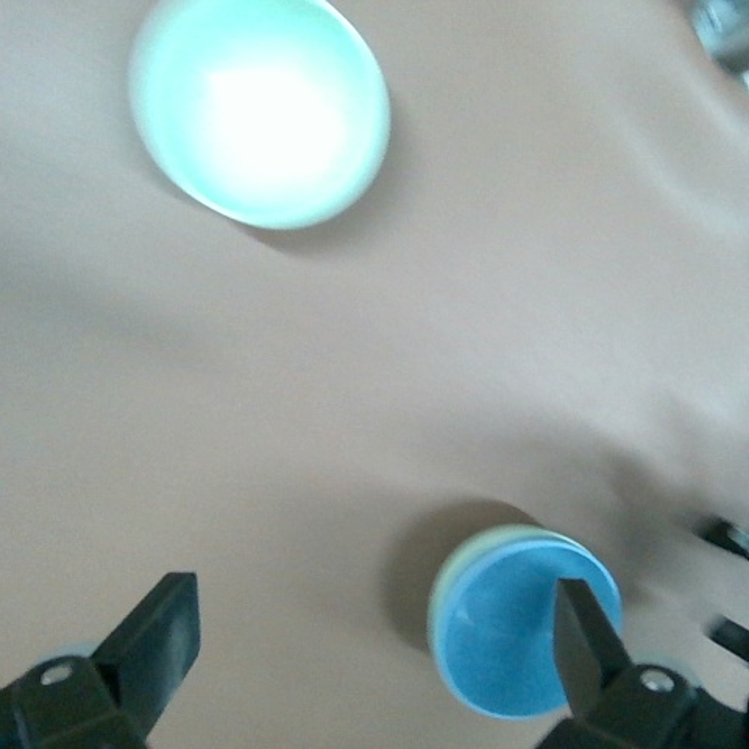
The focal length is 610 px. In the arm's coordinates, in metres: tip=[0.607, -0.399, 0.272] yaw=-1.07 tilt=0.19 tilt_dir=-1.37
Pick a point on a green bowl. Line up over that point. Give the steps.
Green bowl: pixel (445, 590)
Going straight down, the gripper lands at: (332, 415)
Offset right in the image ≈ 0.068 m
Offset up in the image ≈ -0.111 m
Image right, in the arm's axes = (cos(yaw), sin(yaw)) = (cos(-1.07), sin(-1.07)) = (0.480, -0.877)
Image up, in the arm's axes = (-sin(yaw), cos(yaw)) = (0.877, 0.480)
Move = offset right × image right + offset up × image up = 0.068 × (0.480, -0.877) + (-0.111) × (0.877, 0.480) = (-0.065, -0.113) m
Goal = tip + move = (0.607, -0.399) + (-0.065, -0.113) = (0.542, -0.512) m
Length of the move = √((-0.065)² + (-0.113)²) = 0.130 m
Lined up to begin with (within 0.02 m)? 0.130 ≥ 0.02, so no
